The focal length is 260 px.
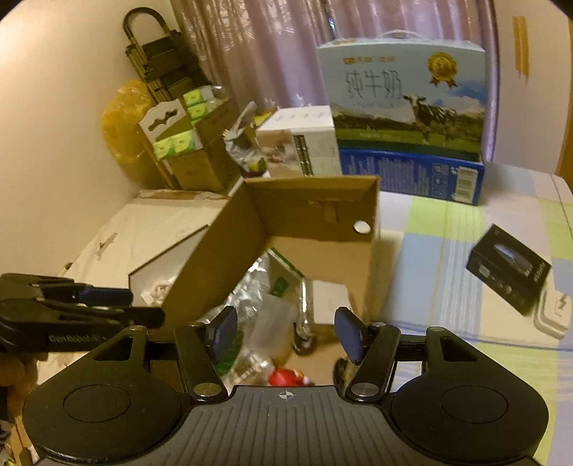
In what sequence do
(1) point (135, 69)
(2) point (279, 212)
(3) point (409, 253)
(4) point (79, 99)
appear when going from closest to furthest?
1. (3) point (409, 253)
2. (2) point (279, 212)
3. (4) point (79, 99)
4. (1) point (135, 69)

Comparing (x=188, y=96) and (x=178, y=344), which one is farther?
(x=188, y=96)

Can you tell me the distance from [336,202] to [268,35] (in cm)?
143.3

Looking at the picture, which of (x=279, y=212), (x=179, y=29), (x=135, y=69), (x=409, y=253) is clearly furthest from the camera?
(x=179, y=29)

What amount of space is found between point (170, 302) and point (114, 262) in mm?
1049

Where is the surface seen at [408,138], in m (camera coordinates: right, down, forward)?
(0.210, -0.188, 0.396)

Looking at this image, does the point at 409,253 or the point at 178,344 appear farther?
the point at 409,253

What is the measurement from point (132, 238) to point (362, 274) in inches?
46.36

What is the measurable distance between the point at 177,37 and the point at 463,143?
1.973 metres

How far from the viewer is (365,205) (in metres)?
0.369

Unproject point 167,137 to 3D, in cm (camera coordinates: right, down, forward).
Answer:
(-58.3, -54.9, 115.2)

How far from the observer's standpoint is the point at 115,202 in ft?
4.663

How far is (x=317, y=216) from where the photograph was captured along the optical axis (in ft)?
1.360

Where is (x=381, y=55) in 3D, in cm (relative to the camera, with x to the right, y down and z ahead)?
(14.5, -29.1, 30.9)

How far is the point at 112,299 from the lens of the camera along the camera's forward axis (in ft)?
0.650

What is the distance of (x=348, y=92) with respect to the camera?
384mm

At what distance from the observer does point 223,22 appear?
1193mm

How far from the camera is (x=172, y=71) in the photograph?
4.621 ft

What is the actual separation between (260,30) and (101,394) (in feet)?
5.691

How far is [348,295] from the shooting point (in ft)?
1.213

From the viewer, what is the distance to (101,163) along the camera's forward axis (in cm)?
126.5

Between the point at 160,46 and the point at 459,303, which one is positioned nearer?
the point at 459,303

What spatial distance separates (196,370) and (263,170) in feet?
3.689
